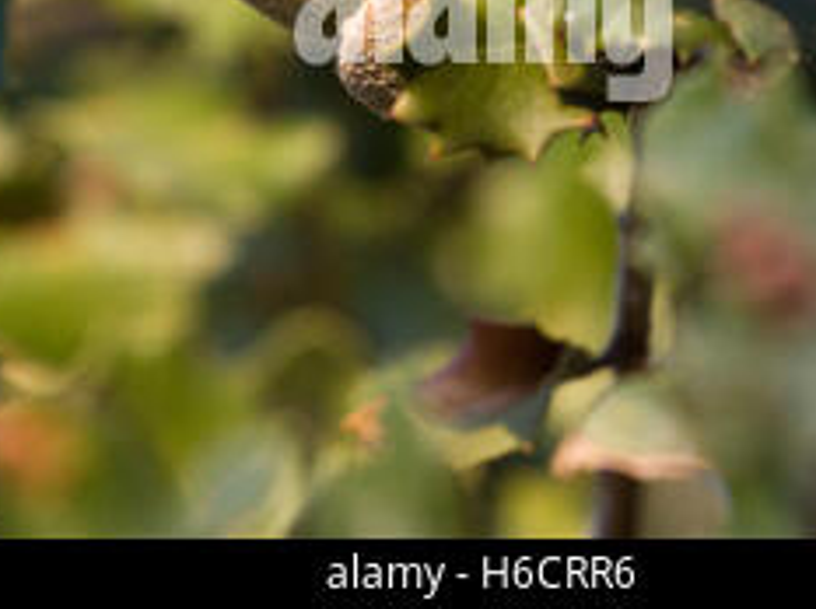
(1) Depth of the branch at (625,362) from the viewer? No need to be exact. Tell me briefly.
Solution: The z-distance from the camera to the branch at (625,362) is 17 centimetres.
